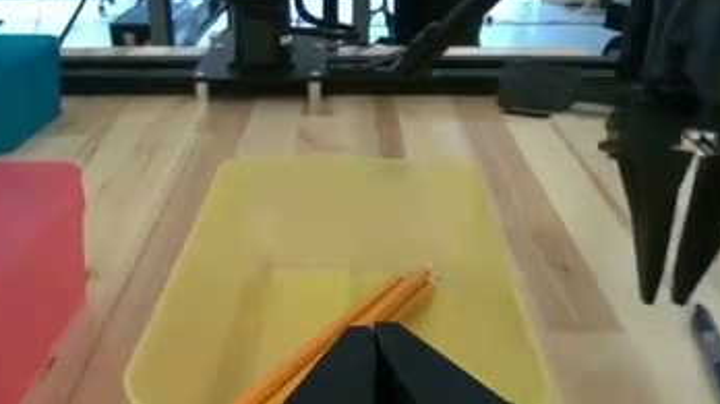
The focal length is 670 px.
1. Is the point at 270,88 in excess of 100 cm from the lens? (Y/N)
N
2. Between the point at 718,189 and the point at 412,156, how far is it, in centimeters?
Around 26.2 cm
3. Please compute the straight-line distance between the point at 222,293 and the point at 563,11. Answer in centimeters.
Around 377.8 cm
